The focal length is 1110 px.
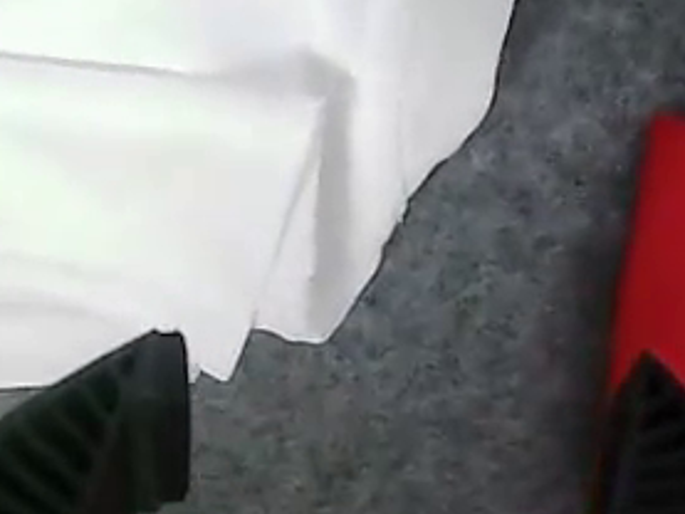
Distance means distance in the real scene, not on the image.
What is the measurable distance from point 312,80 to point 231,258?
0.128 feet

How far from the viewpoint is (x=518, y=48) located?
223mm

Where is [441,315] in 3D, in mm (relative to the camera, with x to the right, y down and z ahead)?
(22, 13, 247)

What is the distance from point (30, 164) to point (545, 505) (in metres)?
0.145

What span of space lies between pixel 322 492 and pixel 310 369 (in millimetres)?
33

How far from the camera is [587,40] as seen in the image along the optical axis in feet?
0.734

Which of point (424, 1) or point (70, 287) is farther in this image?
point (70, 287)

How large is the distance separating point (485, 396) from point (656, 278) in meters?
0.051

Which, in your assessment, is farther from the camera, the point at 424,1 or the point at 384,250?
the point at 384,250

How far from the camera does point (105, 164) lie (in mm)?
202

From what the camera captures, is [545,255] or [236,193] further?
[545,255]

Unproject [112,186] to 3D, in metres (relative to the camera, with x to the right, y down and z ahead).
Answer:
(-0.043, -0.013, 0.205)

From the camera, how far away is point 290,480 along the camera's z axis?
262 millimetres

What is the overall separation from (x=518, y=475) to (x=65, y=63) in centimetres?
14.2

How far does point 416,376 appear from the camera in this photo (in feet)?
0.831

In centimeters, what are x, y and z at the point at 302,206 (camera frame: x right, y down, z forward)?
(-0.7, -0.9, 20.7)

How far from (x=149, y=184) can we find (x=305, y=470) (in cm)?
8.9

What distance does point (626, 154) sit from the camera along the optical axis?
0.769 ft

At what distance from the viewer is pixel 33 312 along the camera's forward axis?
0.229 meters

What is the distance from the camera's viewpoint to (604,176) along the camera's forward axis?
0.236 meters

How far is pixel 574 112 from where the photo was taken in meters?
0.230

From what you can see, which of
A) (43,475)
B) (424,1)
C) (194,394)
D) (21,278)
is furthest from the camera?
(194,394)

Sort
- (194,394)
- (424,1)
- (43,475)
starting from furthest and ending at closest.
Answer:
(194,394)
(424,1)
(43,475)
